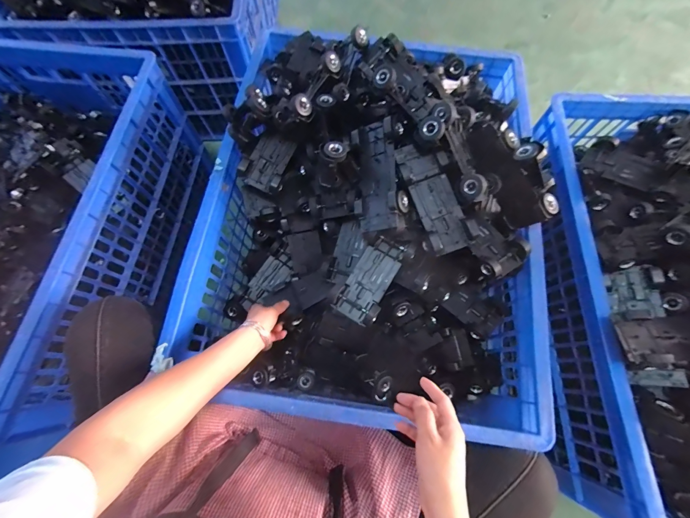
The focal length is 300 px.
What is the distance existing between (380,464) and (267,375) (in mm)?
228

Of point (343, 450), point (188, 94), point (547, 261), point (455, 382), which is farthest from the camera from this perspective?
point (188, 94)

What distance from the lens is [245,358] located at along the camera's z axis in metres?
0.479

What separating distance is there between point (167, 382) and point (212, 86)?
883 millimetres

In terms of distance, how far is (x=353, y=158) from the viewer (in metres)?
0.575

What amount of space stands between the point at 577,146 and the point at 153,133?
3.480ft

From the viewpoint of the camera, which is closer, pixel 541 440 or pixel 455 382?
pixel 541 440

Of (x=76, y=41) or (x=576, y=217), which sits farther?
(x=76, y=41)

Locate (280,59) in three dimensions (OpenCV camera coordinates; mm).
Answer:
(-149, -462, 701)

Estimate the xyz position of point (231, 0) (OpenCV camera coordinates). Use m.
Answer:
(-0.278, -0.632, 0.741)

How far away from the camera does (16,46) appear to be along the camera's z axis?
26.47 inches

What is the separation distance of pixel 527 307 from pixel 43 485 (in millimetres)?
640

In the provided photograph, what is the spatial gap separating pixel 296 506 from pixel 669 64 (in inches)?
74.83

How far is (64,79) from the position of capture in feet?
2.514

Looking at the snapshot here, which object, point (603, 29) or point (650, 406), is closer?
point (650, 406)

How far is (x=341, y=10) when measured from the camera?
1.280 metres

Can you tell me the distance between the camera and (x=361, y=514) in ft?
1.370

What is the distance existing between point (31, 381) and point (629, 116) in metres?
1.302

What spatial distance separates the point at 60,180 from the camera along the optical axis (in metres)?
0.661

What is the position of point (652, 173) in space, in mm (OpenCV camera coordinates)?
(610, -170, 601)

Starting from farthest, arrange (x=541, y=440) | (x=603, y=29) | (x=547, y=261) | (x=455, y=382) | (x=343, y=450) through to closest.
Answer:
(x=603, y=29) → (x=547, y=261) → (x=455, y=382) → (x=343, y=450) → (x=541, y=440)

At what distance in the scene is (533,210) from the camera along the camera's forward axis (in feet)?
1.715

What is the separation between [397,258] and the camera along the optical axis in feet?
1.780
